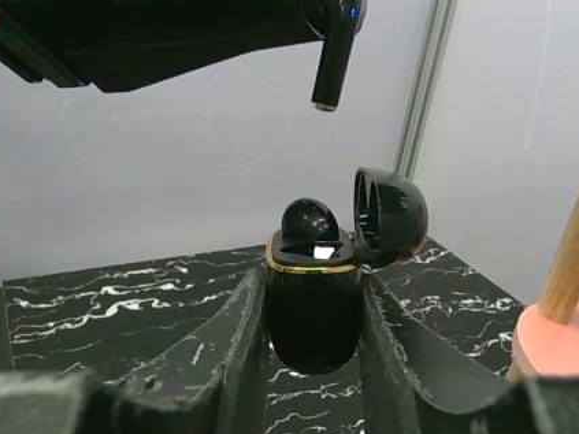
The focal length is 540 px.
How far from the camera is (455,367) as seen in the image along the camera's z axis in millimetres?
80

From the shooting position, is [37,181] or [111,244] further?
[111,244]

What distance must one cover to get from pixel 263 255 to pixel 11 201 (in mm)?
364

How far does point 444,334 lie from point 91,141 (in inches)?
21.74

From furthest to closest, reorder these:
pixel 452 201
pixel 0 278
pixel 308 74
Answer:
pixel 452 201 → pixel 308 74 → pixel 0 278

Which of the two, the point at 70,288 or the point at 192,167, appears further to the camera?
the point at 192,167

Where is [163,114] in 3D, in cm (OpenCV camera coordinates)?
(-17.8, -14.6, 77.0)

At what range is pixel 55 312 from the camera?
26.46 inches

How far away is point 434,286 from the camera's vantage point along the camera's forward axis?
0.848 m

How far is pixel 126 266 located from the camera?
0.788 m

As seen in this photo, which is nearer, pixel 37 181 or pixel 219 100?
pixel 37 181

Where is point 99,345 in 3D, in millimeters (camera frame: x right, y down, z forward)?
(-219, 148, 631)

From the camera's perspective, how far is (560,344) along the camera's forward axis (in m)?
0.413

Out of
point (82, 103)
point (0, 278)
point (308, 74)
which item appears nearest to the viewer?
point (82, 103)

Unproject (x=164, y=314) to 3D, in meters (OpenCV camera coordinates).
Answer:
(-0.159, 0.125, 0.699)

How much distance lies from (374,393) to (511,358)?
2.265 feet

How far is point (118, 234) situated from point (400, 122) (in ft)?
1.722

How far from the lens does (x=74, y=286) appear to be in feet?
2.387

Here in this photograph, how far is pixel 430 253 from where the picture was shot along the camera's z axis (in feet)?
3.120

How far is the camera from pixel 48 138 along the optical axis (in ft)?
2.346

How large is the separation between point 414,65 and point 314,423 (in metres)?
0.638

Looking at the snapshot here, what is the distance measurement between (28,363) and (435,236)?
0.699 metres

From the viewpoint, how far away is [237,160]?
856mm
